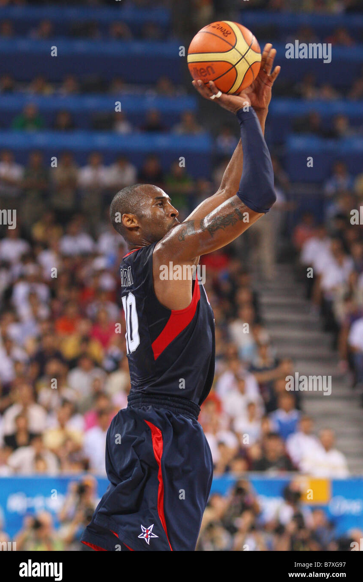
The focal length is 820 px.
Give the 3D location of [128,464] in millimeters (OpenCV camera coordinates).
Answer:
(-267, 872, 4088)

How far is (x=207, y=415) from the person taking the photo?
9.95 meters

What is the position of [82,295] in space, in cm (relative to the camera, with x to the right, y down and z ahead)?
(-146, 7, 1199)

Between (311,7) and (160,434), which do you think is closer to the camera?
(160,434)

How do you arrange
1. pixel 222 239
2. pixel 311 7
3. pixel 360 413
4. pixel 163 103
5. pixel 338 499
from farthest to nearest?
pixel 311 7 → pixel 163 103 → pixel 360 413 → pixel 338 499 → pixel 222 239

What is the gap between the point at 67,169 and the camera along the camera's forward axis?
44.2 ft

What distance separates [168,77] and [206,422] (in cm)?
899

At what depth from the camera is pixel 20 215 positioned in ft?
43.5

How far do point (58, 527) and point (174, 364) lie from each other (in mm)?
4992

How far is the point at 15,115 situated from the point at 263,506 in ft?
30.3

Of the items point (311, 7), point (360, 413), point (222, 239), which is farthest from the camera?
point (311, 7)

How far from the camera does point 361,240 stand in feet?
43.0

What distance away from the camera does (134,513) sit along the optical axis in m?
4.02

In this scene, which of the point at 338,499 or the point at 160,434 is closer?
the point at 160,434

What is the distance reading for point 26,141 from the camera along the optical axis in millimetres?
14237

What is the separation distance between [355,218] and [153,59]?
5.78 meters

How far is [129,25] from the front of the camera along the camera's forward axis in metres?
17.5

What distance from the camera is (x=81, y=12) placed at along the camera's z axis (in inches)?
690

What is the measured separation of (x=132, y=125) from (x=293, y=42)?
3.74 m

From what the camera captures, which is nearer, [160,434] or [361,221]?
[160,434]

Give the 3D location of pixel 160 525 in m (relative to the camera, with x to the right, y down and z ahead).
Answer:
(-0.10, 1.14, 3.96)

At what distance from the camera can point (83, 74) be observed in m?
16.5

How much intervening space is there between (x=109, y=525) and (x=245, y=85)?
240 centimetres
